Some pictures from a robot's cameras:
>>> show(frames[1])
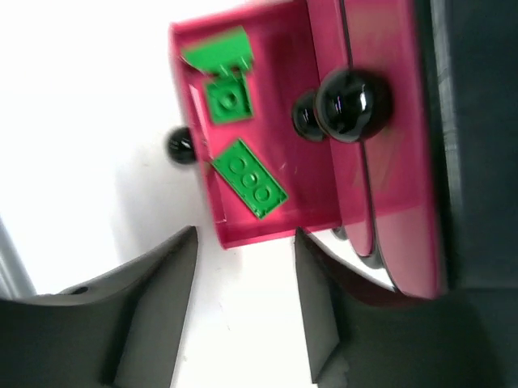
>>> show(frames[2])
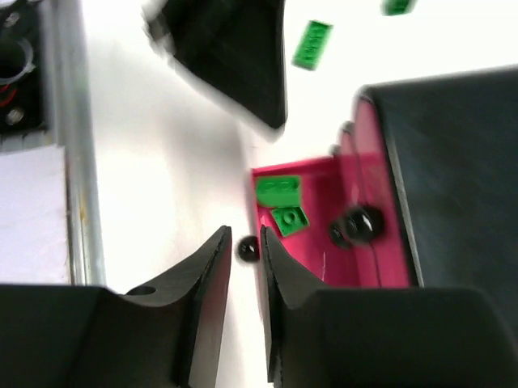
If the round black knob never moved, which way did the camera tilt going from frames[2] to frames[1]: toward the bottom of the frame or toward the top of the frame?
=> Toward the bottom of the frame
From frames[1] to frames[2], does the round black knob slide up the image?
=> No
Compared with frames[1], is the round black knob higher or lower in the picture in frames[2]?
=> Lower
